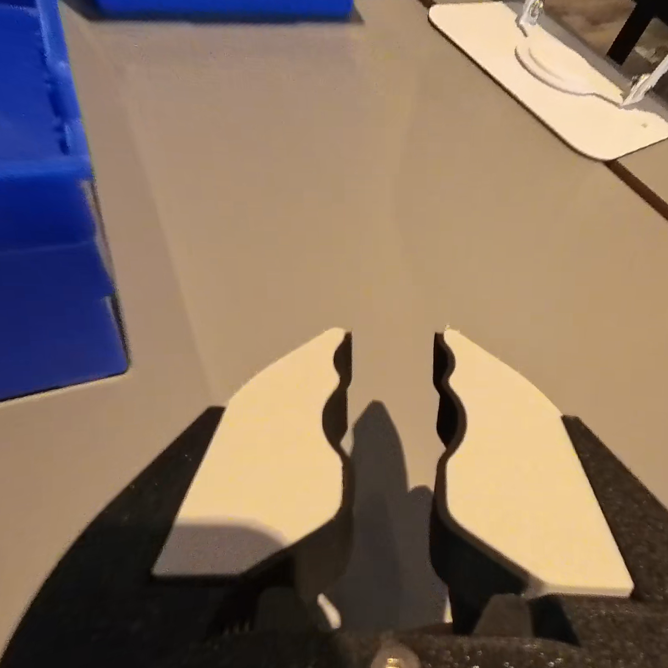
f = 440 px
In the real scene, the surface at x=1, y=240 and the bare grey table at x=378, y=177 are separated by 21 cm, point to point.
In camera coordinates, the bare grey table at x=378, y=177 has a depth of 28 cm.
From the viewpoint of this photo, the surface at x=359, y=137 is 30 cm away.
Weighing the surface at x=1, y=240 against the surface at x=635, y=202 for camera distance, the nearer is the surface at x=1, y=240.
